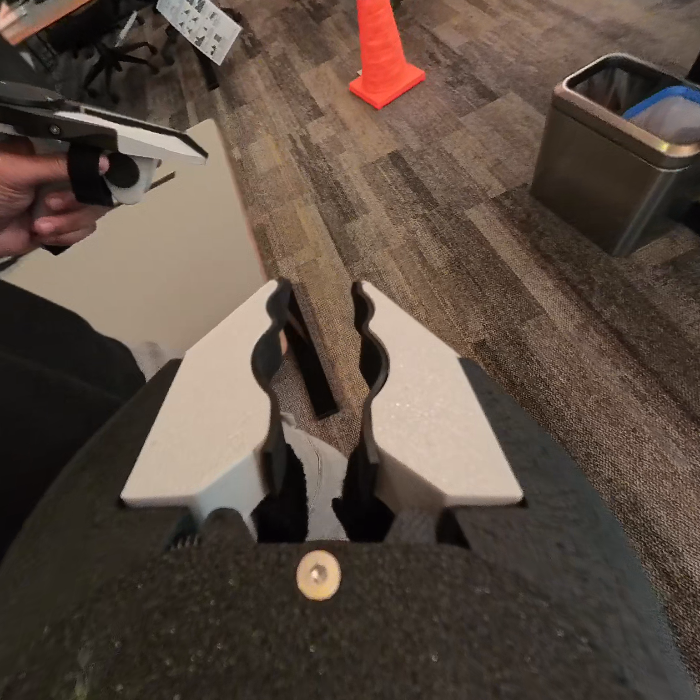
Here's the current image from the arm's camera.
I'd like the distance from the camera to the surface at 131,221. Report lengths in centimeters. 80.9 centimeters
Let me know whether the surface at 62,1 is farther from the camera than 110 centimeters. yes
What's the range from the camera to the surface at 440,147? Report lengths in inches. 61.8 inches
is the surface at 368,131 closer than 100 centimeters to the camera no
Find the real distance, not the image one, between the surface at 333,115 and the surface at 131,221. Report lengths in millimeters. 1468 millimeters
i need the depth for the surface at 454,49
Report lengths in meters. 1.825 meters
